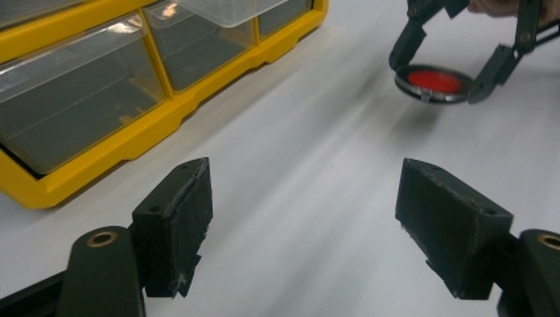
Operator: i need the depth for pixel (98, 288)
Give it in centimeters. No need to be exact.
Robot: 5 centimeters.
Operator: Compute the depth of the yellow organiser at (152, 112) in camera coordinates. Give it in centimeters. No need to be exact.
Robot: 26 centimeters.
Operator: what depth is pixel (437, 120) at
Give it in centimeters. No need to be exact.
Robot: 28 centimeters.
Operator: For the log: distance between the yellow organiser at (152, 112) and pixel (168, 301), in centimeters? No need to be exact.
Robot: 16 centimeters.
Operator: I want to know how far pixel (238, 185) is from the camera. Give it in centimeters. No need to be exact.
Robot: 24 centimeters.
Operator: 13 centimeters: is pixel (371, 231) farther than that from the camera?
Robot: Yep.
